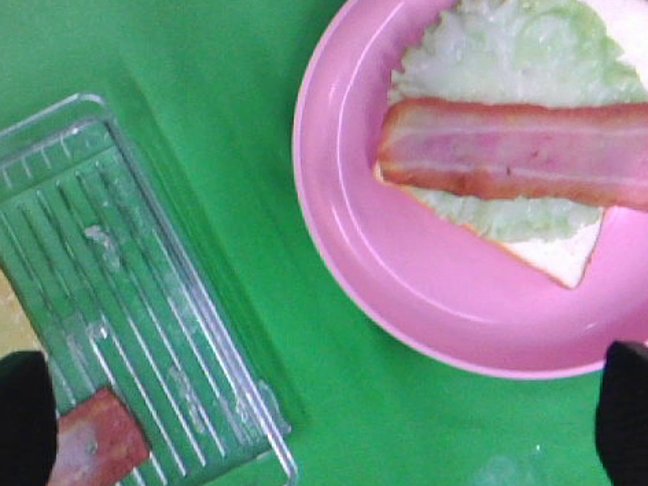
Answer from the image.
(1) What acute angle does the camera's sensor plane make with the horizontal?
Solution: 4 degrees
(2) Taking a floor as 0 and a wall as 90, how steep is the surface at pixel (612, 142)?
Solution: 2 degrees
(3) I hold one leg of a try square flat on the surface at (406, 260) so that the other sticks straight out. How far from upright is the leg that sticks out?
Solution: 10 degrees
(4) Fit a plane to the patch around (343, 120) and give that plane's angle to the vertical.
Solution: 63 degrees
